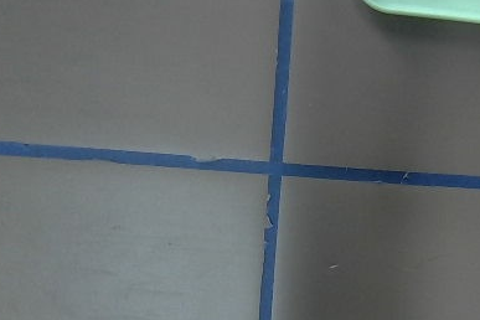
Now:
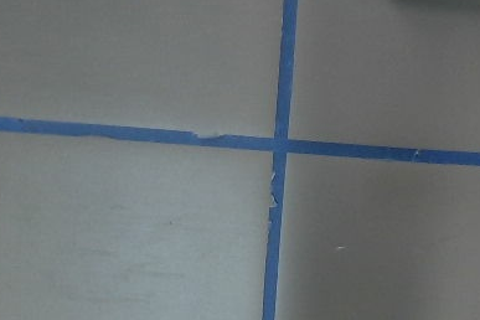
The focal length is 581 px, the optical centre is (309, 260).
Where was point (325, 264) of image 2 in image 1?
[319, 283]
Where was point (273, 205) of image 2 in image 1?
[268, 226]
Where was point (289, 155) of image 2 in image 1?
[284, 178]
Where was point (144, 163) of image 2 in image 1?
[145, 185]
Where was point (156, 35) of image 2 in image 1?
[157, 65]
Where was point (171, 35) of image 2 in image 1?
[172, 65]
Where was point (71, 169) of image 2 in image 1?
[74, 191]
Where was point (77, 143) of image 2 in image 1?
[80, 167]
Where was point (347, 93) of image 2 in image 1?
[339, 119]
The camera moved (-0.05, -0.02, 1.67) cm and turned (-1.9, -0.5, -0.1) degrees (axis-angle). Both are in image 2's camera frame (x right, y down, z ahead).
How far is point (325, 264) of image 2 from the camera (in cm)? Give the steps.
In image 1: (319, 283)
Lens distortion: small
With the camera's turn undone = (319, 283) rotated by (1.9, 0.5, 0.1) degrees = (324, 264)
Parallax in x = 324 - 325 = -1 px, too small to triangulate
Depth ≈ 43.9 cm
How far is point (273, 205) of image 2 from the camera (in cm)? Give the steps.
In image 1: (268, 226)
Lens distortion: small
With the camera's turn undone = (268, 226) rotated by (1.9, 0.5, 0.1) degrees = (273, 207)
Parallax in y = 207 - 205 = 2 px, too small to triangulate
Depth ≈ 42.8 cm
